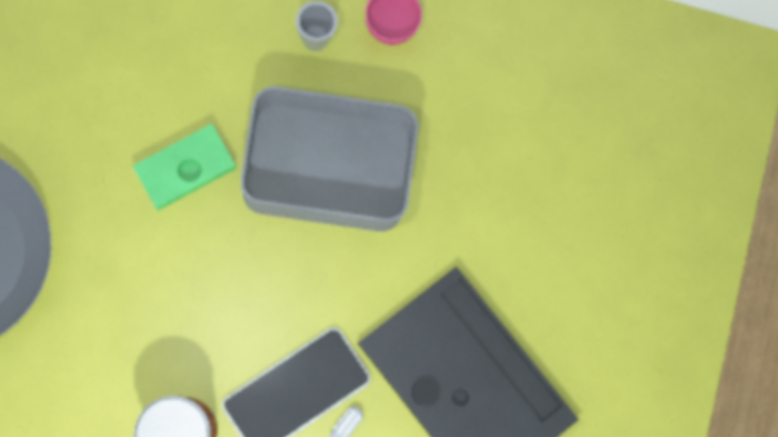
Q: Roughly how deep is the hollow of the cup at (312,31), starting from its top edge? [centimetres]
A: 4.1 centimetres
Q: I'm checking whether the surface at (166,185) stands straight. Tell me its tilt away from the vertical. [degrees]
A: 90 degrees
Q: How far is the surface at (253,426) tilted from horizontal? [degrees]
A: 0 degrees
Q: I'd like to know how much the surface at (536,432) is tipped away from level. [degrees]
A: 1 degree
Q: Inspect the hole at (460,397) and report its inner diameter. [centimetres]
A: 1.9 centimetres
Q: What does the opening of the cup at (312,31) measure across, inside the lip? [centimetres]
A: 3.9 centimetres
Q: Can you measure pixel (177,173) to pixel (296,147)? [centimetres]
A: 14.0 centimetres
